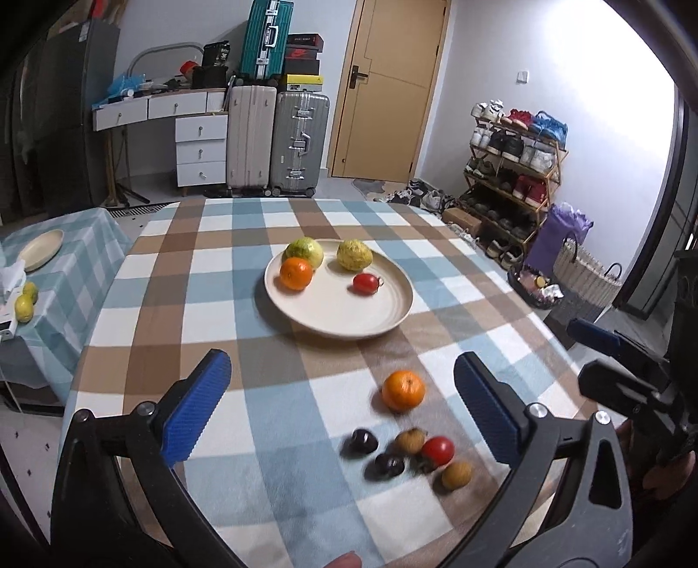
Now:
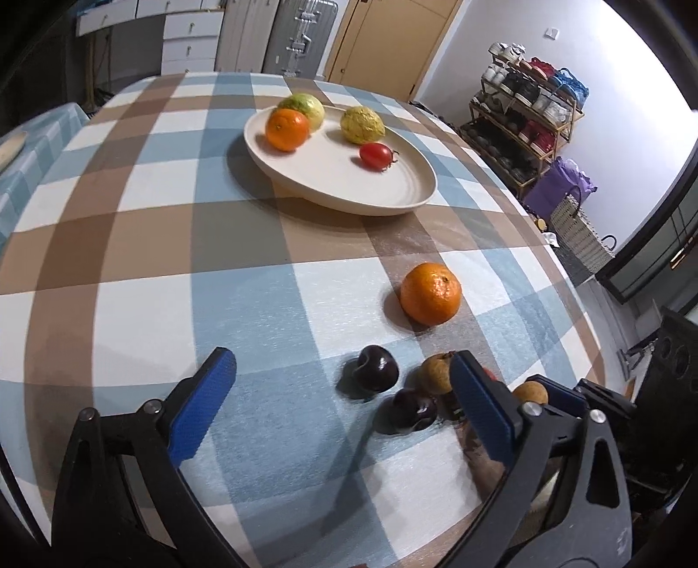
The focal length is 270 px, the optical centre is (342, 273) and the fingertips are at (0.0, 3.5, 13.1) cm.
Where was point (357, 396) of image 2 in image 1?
[352, 458]
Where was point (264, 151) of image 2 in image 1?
[281, 293]
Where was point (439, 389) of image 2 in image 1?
[410, 451]
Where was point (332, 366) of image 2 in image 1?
[337, 441]
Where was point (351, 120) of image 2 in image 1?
[344, 254]
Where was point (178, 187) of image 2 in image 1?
[222, 325]
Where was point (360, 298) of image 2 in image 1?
[355, 399]
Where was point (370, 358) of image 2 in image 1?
[357, 435]
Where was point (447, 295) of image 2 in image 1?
[410, 392]
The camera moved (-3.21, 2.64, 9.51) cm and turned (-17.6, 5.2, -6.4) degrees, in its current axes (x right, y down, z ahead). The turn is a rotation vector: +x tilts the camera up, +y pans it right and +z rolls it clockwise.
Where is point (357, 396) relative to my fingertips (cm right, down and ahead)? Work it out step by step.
Same point in image 1: (352, 458)
Lens distortion: significant, but it mostly cancels in the depth
Corrected for the turn = (352, 458) rotated by (17.6, -5.2, 6.4) degrees = (314, 354)
Parallax in x = 314 - 357 = -43 px
Pixels from centre = 314 - 342 = -28 px
Depth = (focal length × move right - pixels from centre × move ahead) / parallax = (270 × (-3.21) - (-28) × 9.51) / (-43) = (-866.7 - (-266.28)) / (-43) = -600.42 / (-43) = 14.0 cm
Right of the camera ≈ 0.9 cm
Down from the camera ≈ 6.9 cm
Offset = (right, down, depth) - fingertips = (0.9, 6.9, 14.0) - (0.0, 3.5, 13.1) = (0.9, 3.4, 0.9) cm
Would closing now pinch that exact spot? no
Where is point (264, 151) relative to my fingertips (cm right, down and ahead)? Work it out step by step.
Same point in image 1: (281, 293)
Lens distortion: too large to triangulate
Depth by eye ≈ 22.9 cm
Right of the camera ≈ -7.4 cm
Down from the camera ≈ -11.5 cm
Offset = (right, down, depth) - fingertips = (-7.4, -11.5, 22.9) - (0.0, 3.5, 13.1) = (-7.4, -15.0, 9.8) cm
Would closing now pinch that exact spot? no
